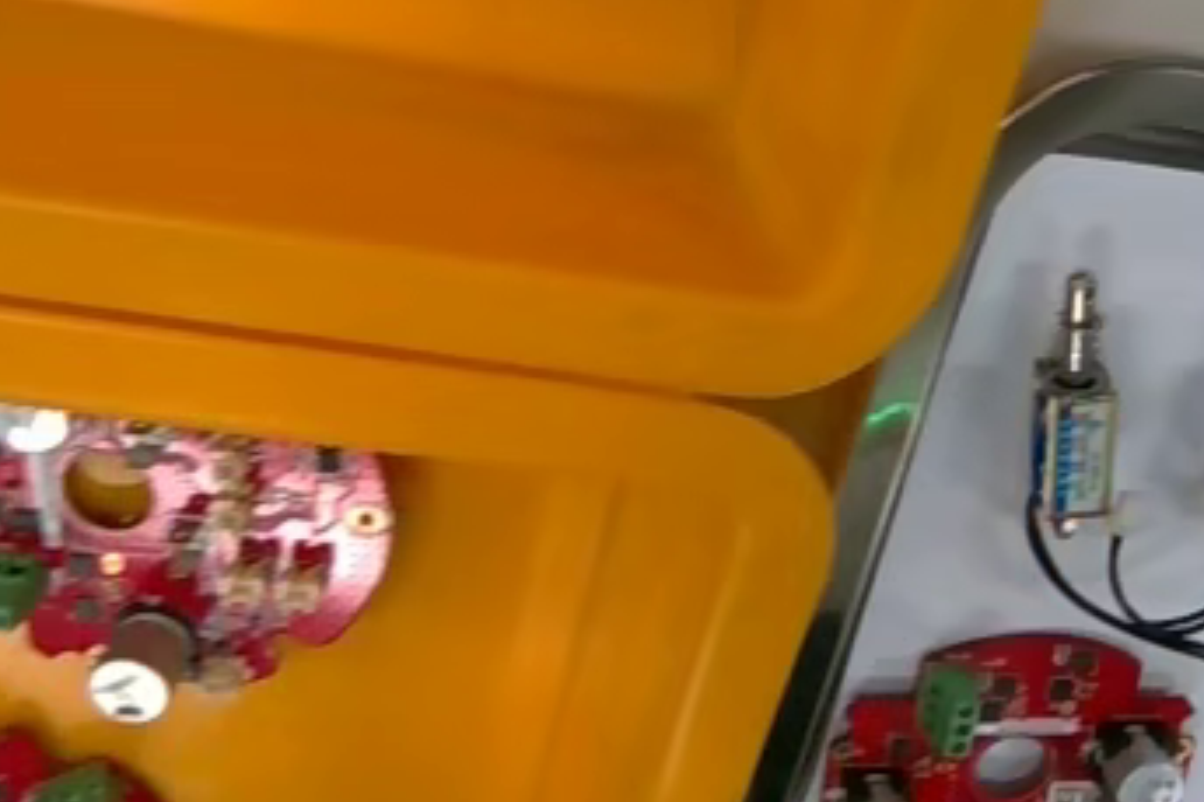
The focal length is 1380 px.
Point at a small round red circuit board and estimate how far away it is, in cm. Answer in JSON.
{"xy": [995, 782], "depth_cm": 33.2}
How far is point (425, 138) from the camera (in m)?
0.216
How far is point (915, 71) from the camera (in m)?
0.178
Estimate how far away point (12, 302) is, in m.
0.182
